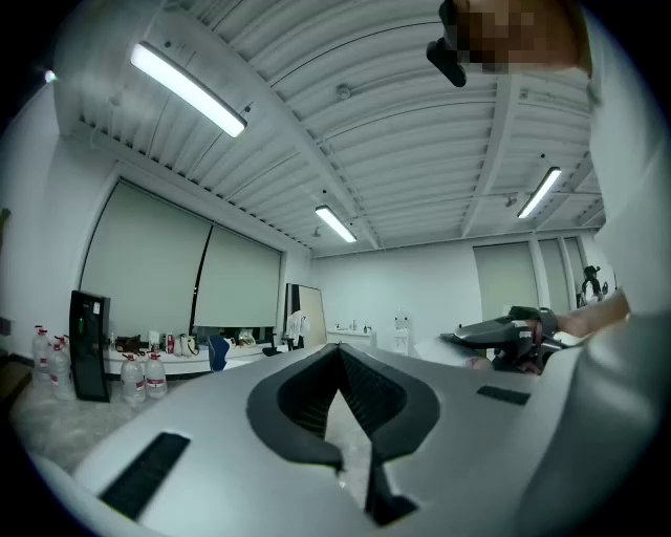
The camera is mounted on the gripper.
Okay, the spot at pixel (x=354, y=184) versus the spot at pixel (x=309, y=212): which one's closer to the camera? spot at pixel (x=354, y=184)
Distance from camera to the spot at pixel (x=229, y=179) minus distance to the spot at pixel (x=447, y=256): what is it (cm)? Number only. -129
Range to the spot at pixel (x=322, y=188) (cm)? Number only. 228
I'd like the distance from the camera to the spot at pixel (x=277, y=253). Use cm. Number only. 402
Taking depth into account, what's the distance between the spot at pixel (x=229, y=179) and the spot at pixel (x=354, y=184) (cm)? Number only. 195
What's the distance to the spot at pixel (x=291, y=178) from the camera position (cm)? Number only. 208
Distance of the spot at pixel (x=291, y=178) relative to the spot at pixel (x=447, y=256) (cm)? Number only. 362
